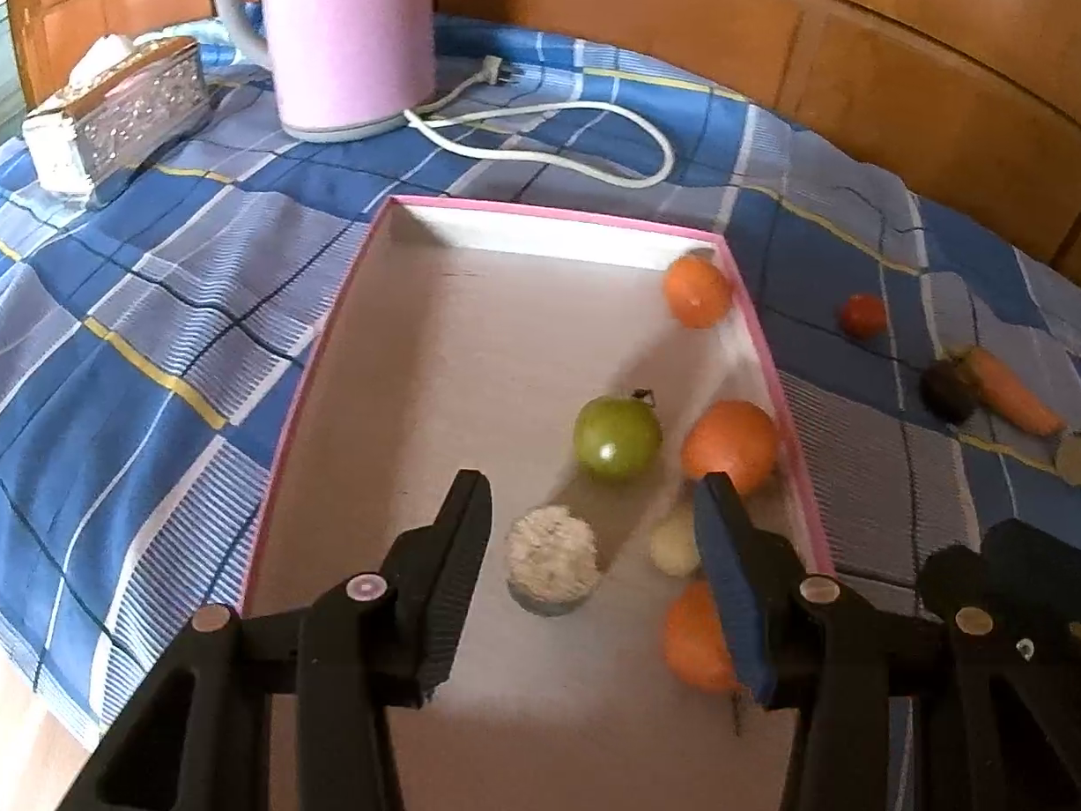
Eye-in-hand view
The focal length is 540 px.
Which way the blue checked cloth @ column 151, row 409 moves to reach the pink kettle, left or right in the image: right.
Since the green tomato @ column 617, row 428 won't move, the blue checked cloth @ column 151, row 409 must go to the right in the image to meet it.
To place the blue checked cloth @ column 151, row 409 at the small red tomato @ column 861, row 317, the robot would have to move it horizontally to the right in the image.
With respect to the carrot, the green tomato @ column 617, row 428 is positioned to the left in the frame.
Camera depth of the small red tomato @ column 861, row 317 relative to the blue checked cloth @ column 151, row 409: farther.
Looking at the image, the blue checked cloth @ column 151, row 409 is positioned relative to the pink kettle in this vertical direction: down.
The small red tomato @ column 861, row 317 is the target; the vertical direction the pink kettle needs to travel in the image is down.
